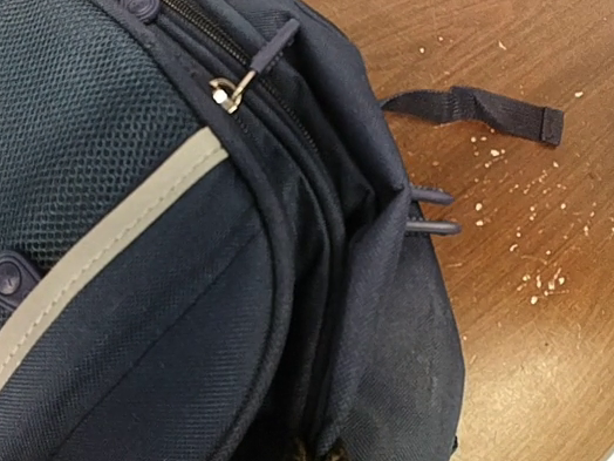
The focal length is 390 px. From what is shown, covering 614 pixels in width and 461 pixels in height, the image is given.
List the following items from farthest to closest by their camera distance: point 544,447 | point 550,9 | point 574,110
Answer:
point 550,9 > point 574,110 > point 544,447

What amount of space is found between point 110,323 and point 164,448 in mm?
34

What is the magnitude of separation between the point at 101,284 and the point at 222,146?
4.6 cm

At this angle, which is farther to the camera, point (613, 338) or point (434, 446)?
point (613, 338)

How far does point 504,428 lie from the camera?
0.168 m

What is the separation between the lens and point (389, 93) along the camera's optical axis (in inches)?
9.40

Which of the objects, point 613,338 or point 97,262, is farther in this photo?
point 613,338

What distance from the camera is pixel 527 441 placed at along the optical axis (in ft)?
0.537

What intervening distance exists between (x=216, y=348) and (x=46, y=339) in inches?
1.76

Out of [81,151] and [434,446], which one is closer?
[81,151]

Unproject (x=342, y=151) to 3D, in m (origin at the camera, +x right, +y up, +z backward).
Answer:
(0.011, 0.025, -0.122)

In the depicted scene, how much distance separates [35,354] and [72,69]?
7.6 cm

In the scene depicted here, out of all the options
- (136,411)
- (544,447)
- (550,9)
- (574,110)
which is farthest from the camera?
(550,9)

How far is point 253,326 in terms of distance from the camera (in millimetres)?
92

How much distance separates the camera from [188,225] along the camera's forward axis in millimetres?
94

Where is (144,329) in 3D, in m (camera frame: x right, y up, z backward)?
(-0.040, -0.024, -0.089)

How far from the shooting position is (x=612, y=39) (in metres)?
0.258

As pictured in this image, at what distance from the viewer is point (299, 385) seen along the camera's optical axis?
0.312ft

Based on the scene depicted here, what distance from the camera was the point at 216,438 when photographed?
0.084m

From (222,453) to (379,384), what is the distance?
2.23 inches

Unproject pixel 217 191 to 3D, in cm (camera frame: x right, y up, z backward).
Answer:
(-2.2, 1.0, -9.6)

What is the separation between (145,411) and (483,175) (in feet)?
0.689

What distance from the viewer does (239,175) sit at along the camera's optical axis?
9.8 cm
